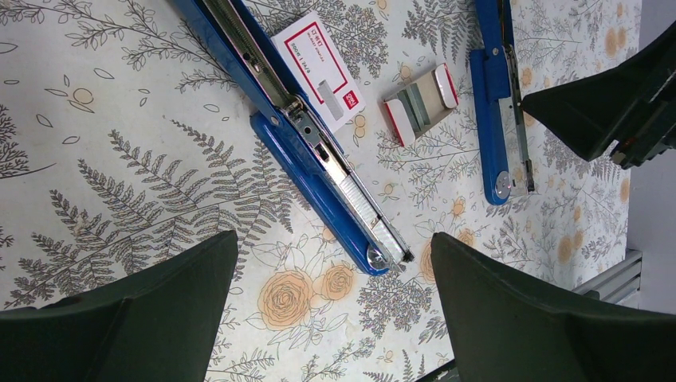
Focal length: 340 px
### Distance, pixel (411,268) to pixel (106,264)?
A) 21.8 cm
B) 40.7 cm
A

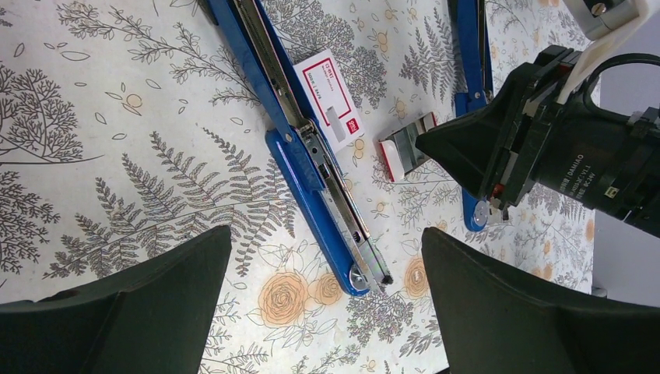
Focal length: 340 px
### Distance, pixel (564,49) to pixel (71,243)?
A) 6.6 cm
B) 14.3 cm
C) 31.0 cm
C

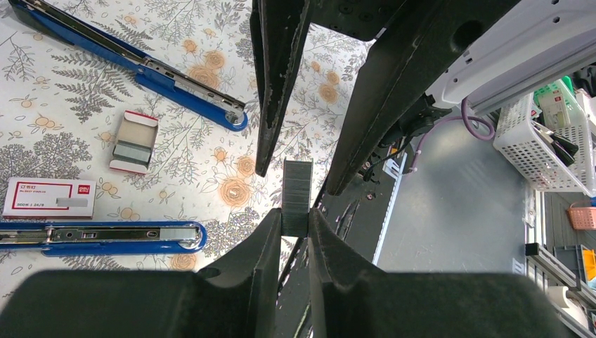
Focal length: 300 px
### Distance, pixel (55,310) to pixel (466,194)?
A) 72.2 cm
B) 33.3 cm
A

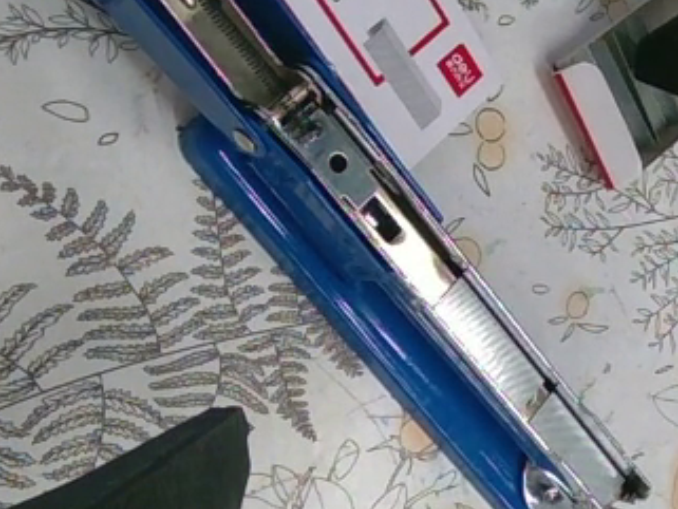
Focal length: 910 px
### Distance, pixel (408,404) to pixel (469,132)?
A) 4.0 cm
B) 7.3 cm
B

